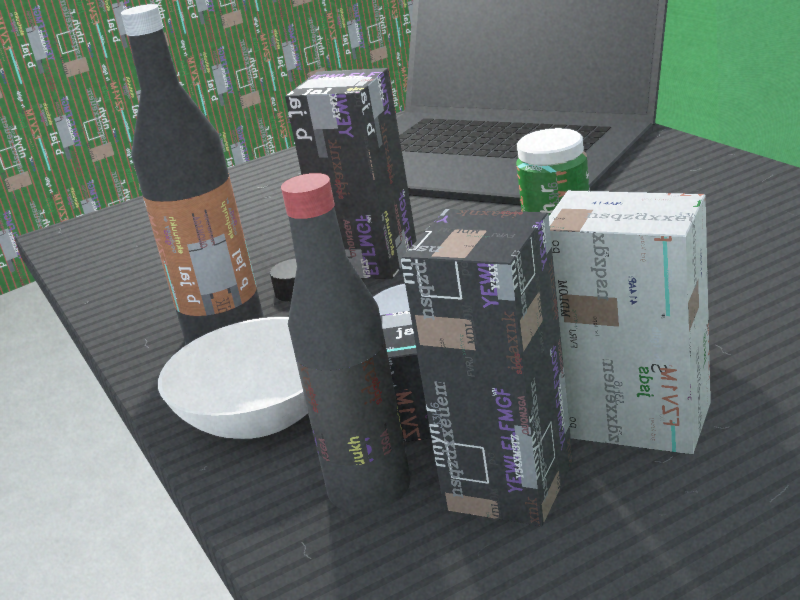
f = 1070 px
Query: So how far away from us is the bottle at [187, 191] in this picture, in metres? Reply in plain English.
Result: It's 0.888 m away.
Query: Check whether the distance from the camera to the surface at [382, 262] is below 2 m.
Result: Yes.
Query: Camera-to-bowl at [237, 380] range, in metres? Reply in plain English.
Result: It's 0.892 m away.
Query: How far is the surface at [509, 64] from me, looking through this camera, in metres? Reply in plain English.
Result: Roughly 1.367 m.
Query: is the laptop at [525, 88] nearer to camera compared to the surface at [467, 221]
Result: No.
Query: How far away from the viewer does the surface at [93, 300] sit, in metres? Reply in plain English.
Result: Estimated at 1.102 m.
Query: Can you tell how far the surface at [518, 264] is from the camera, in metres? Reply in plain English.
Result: Looks like 0.612 m.
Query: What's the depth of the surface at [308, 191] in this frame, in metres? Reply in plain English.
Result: That's 0.637 m.
